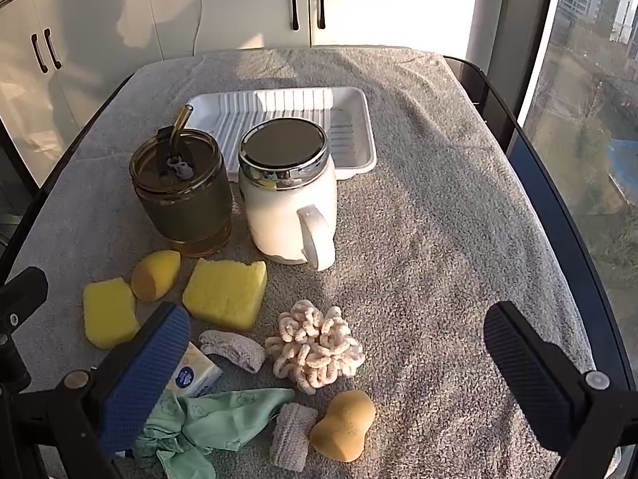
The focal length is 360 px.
> Determine which object is narrower in real life: the gourd-shaped tan sponge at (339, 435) or the white mug.
the gourd-shaped tan sponge
> When the gourd-shaped tan sponge is the comparison point, does the white tray at (339, 108) sit farther from the camera or closer to it?
farther
> Which way must the white tray at (339, 108) move to reach the green cloth at (183, 430), left or right?
left
